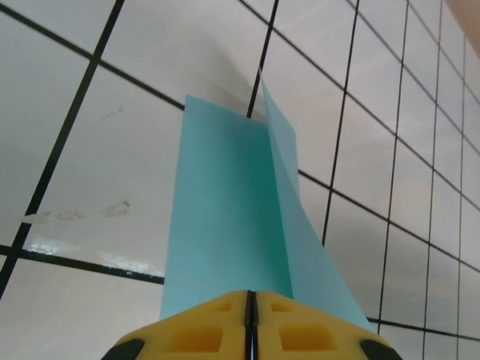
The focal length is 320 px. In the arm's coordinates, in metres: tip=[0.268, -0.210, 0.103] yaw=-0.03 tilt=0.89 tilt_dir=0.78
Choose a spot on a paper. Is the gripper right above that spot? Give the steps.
Paper: at (226, 220)
Spot straight below the gripper: (135, 274)
Gap right in the image ≈ 0.056 m
Gap up in the image ≈ 0.030 m
Image right, in the arm's axes = (cos(yaw), sin(yaw)) = (cos(-0.03), sin(-0.03)) = (1.000, -0.030)
Image up, in the arm's axes = (-sin(yaw), cos(yaw)) = (0.030, 1.000)
Move = gap right * image right + gap up * image up = 0.056 * (1.000, -0.030) + 0.030 * (0.030, 1.000) = (0.057, 0.028) m
New position = tip + move = (0.268, -0.210) + (0.057, 0.028) = (0.325, -0.182) m
Length of the move = sqrt(0.057^2 + 0.028^2) = 0.064 m
Lined up (within 0.02 m)? 0.064 >= 0.02, so no
